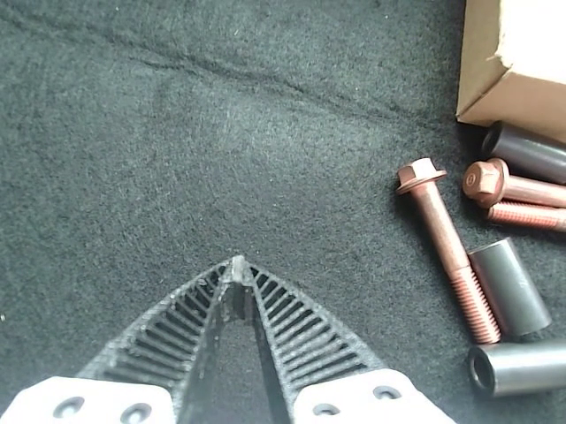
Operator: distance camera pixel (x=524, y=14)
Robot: The range from the camera to pixel (x=524, y=14) is 18.5 cm.
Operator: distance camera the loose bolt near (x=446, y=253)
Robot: The range from the camera to the loose bolt near (x=446, y=253) is 15.5 cm.
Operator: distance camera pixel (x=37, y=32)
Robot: The range from the camera to pixel (x=37, y=32) is 16.5 cm.
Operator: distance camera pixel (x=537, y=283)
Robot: The range from the camera to pixel (x=537, y=283) is 16.1 cm.
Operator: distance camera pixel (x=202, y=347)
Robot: The range from the camera to pixel (x=202, y=347) is 9.3 cm.
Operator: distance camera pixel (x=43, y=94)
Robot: The range from the camera to pixel (x=43, y=94) is 16.0 cm.
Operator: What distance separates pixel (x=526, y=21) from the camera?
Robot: Pixel (x=526, y=21) lies at roughly 18.4 cm from the camera.
